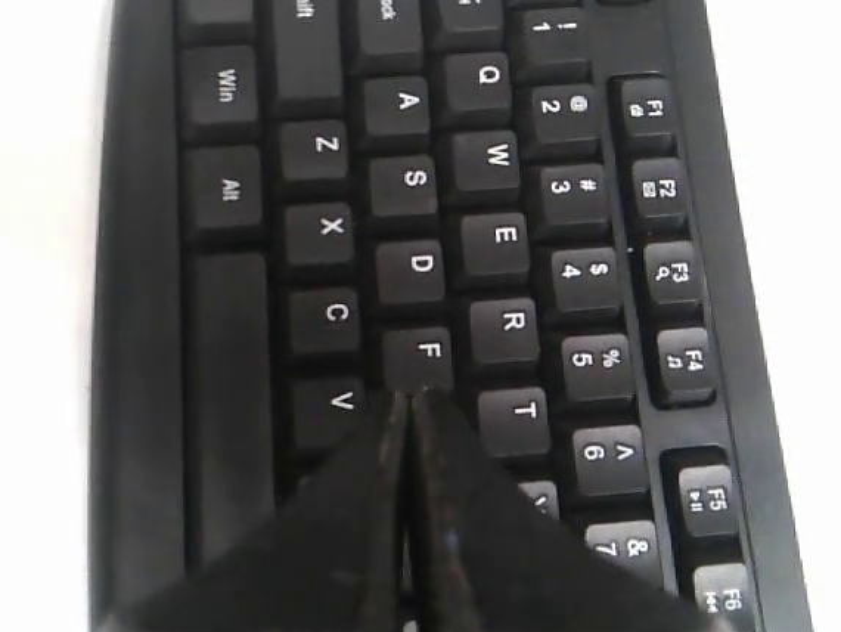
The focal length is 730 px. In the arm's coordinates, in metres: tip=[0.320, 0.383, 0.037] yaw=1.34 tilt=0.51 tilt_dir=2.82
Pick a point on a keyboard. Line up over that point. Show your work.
Keyboard: pixel (397, 170)
Spot straight below the gripper: (395, 463)
Gap right in the picture ≈ 0.000 m
Gap up in the picture ≈ 0.063 m
Picture right, in the arm's axes = (cos(yaw), sin(yaw)) = (cos(1.34), sin(1.34)) = (0.229, 0.973)
Picture up, in the arm's axes = (-sin(yaw), cos(yaw)) = (-0.973, 0.229)
Move = gap right × picture right + gap up × picture up = 0.000 × (0.229, 0.973) + 0.063 × (-0.973, 0.229) = (-0.061, 0.014) m
Goal = tip + move = (0.320, 0.383) + (-0.061, 0.014) = (0.259, 0.397) m
Distance to move = √((-0.061)² + 0.014²) = 0.063 m
Lined up already (within 0.02 m)? 0.063 ≥ 0.02, so no
